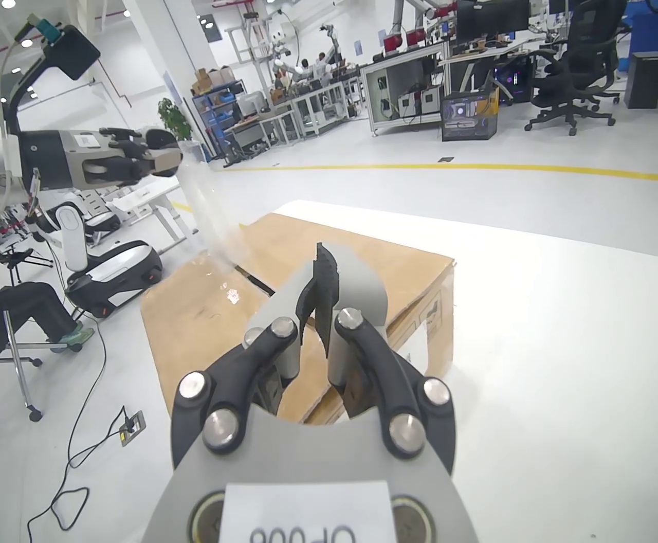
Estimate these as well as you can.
From the lens, the spot at (516, 43) is about 2.33m away.
Depth-wise, of the spot at (183, 212) and the spot at (551, 484), the nearer is the spot at (551, 484).
In this image, the depth of the spot at (238, 206) is roughly 2.93m.
In the depth comparison of the spot at (123, 136) and the spot at (295, 186), the closer one is the spot at (123, 136).
The spot at (384, 98) has a depth from the camera of 3.22m.
